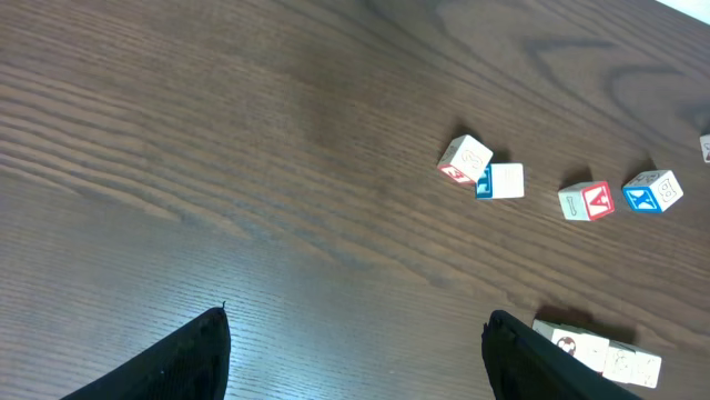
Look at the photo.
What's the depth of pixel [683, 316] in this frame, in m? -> 0.381 m.
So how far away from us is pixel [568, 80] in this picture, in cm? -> 36.0 cm.
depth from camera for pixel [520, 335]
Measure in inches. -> 3.1 in.
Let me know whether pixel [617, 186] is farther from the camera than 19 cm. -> Yep.
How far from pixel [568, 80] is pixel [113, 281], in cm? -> 45.2 cm.
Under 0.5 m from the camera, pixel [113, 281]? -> Yep.
